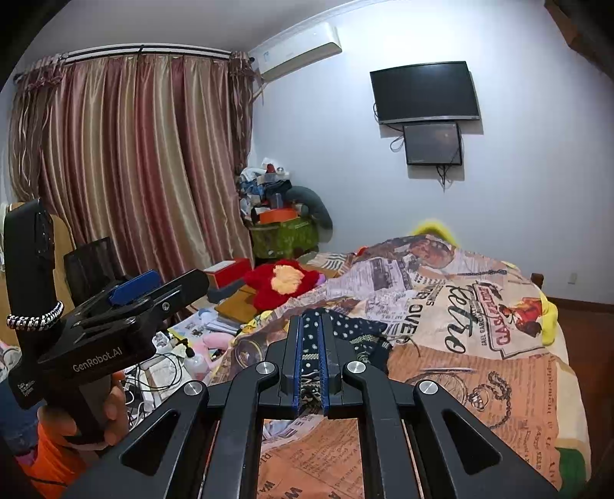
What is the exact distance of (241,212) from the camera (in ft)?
6.716

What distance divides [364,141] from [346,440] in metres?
1.844

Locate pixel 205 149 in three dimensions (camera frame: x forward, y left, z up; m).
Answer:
(1.776, 0.924, 0.963)

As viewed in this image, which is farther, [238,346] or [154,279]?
[238,346]

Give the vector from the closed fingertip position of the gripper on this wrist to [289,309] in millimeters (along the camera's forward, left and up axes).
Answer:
(532, 61, -109)

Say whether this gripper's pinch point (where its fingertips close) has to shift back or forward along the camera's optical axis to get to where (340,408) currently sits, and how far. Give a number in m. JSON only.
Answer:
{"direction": "back", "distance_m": 0.062}

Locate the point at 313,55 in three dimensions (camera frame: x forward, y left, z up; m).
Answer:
(1.488, -0.030, 1.765)

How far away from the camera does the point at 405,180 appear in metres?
1.568

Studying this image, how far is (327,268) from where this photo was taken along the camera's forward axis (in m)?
1.244

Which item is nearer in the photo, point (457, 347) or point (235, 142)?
point (457, 347)

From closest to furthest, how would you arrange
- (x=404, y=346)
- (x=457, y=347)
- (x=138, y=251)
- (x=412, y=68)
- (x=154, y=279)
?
(x=154, y=279) → (x=457, y=347) → (x=404, y=346) → (x=412, y=68) → (x=138, y=251)

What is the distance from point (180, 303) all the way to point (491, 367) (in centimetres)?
53.5

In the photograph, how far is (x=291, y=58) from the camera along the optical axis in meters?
1.532

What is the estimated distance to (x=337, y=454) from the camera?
0.770 feet

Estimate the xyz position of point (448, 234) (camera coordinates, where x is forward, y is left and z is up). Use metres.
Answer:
(1.508, -1.008, 0.176)

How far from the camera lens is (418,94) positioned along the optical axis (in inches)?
47.13

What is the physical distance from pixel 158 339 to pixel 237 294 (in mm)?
429

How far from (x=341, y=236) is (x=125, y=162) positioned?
6.213 ft

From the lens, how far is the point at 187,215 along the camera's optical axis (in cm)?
170.8

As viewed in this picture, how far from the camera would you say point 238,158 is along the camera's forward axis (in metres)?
2.125

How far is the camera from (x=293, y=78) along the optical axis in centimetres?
175.1

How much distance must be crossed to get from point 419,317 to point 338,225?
154.9 centimetres

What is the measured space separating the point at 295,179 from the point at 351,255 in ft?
3.739

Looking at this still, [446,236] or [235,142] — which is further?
[235,142]

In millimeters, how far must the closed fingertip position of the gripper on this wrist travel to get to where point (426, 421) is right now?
84

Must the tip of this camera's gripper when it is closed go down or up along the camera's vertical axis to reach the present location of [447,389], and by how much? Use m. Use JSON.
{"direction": "down", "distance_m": 0.208}

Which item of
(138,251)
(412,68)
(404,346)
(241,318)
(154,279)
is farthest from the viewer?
(138,251)
